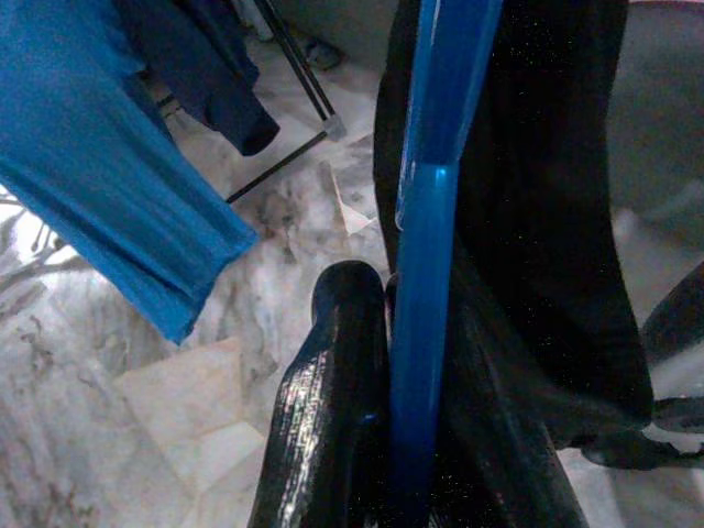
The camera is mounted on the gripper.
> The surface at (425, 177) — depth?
It's 6.3 centimetres away.
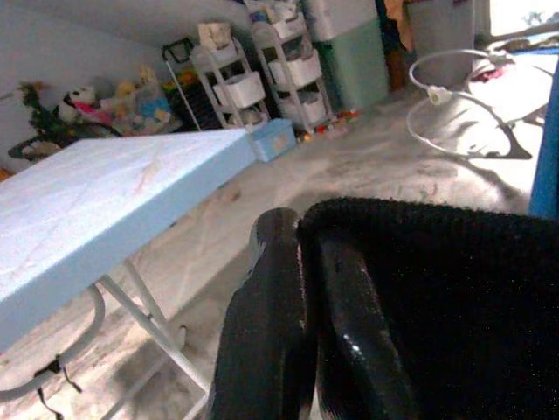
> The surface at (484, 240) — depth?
It's 6.8 centimetres away.
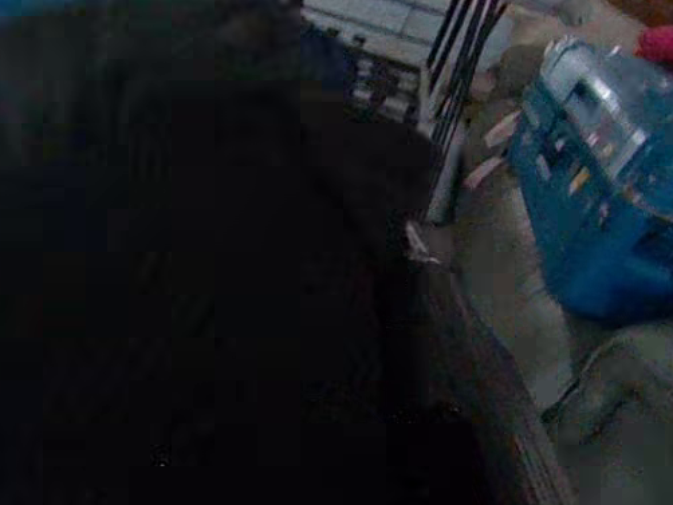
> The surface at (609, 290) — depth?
It's 73.7 centimetres away.
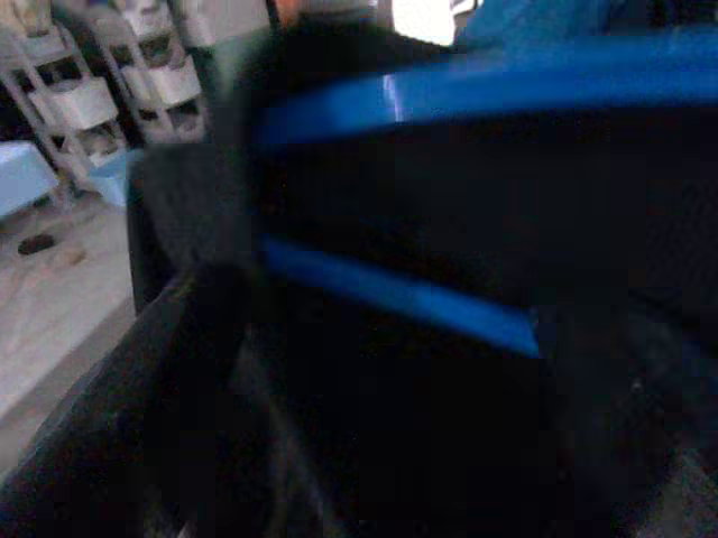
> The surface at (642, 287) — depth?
It's 8.7 centimetres away.
